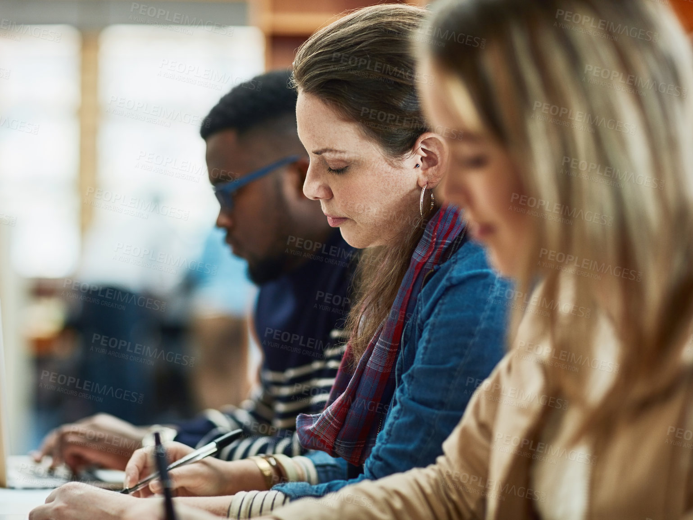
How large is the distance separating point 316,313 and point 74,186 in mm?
4696

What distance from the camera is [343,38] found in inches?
38.1

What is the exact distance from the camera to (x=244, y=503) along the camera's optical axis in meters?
0.89

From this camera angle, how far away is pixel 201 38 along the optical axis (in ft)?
18.7

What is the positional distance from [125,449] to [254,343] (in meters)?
0.45

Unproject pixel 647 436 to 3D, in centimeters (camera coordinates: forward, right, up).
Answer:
(59, 26, -15)

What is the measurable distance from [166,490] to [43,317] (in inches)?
199

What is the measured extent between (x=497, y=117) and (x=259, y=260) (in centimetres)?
109

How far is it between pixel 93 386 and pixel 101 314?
1.36ft

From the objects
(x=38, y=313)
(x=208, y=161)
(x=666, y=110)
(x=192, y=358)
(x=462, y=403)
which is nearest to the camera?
(x=666, y=110)

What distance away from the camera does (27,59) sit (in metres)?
5.63

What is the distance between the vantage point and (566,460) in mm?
668

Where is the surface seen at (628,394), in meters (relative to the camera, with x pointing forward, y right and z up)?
(0.60, 0.24, -0.12)

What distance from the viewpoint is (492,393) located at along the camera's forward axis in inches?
30.0

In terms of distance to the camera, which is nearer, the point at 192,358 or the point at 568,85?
the point at 568,85

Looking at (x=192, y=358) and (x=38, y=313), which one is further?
(x=38, y=313)

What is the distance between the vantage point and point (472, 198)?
654mm

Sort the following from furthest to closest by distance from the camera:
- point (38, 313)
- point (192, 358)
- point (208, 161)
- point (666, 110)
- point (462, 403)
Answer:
point (38, 313) > point (192, 358) > point (208, 161) > point (462, 403) > point (666, 110)

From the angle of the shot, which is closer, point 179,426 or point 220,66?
point 179,426

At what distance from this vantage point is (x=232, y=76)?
5327mm

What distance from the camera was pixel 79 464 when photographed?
1378 millimetres

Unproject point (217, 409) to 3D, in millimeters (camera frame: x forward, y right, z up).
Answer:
(4534, -852, -988)

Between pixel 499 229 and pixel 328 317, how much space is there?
0.85 metres
